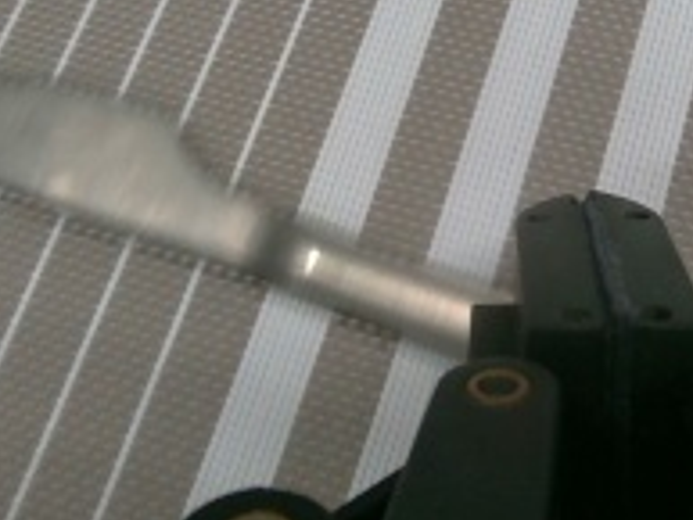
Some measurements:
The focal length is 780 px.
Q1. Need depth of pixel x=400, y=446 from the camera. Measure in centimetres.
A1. about 11.7 centimetres

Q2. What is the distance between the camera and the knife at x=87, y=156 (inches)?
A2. about 5.5 inches

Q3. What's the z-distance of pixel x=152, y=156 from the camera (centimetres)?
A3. about 13.6 centimetres

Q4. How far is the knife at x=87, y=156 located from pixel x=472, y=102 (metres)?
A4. about 0.064 metres

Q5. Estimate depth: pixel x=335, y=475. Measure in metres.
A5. about 0.119 metres

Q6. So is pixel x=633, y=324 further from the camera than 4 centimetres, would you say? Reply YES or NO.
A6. YES

